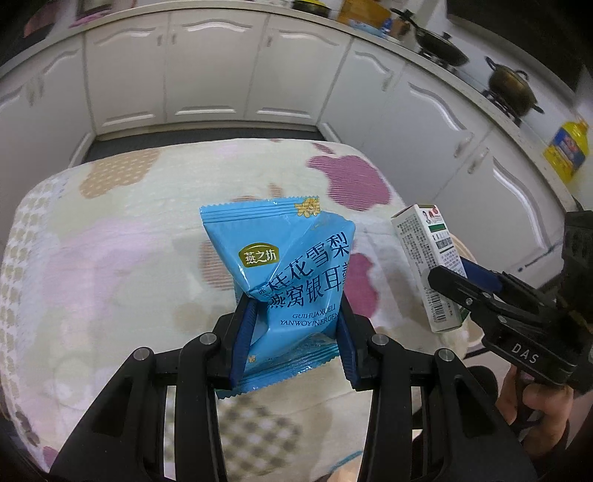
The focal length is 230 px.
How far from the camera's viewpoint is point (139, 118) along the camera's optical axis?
88.7 cm

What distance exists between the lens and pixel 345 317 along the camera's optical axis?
93mm

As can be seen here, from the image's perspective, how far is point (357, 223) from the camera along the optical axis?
10.51 inches

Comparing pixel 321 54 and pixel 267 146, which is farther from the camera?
pixel 321 54

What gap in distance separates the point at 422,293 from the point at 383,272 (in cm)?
7.8

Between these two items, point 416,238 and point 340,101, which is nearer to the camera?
point 416,238

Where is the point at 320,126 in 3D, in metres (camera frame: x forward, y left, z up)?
(1.287, -0.168, 0.717)

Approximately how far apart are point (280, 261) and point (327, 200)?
188mm

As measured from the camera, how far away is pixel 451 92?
48.9cm

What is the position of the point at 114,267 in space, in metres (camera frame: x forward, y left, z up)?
(0.159, 0.162, -0.023)

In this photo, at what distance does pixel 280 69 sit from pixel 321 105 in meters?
0.365

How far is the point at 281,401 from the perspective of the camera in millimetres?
142

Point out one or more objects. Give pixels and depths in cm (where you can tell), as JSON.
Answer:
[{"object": "yellow oil bottle", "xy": [567, 148]}, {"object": "blue snack wrapper", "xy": [289, 267], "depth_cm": 10.2}, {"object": "patterned tablecloth", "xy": [111, 260], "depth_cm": 16.1}]

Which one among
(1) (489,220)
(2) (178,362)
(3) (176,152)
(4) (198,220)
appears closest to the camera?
(2) (178,362)

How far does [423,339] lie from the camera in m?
0.201

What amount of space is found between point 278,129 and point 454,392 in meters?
1.449

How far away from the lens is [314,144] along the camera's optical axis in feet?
1.090

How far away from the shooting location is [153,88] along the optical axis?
2.592 feet
